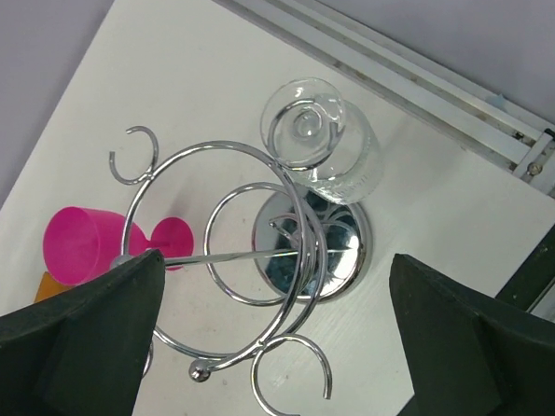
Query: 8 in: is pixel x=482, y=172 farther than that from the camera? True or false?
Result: true
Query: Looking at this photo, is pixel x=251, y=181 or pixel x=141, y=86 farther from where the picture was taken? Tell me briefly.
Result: Pixel x=141, y=86.
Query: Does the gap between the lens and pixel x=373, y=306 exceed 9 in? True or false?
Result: true
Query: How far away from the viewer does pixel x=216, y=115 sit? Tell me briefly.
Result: I'd estimate 22.0 in.
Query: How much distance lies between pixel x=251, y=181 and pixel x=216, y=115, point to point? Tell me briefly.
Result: Approximately 4.3 in.
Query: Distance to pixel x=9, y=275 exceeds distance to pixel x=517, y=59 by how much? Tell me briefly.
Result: It's 13.0 in deeper.
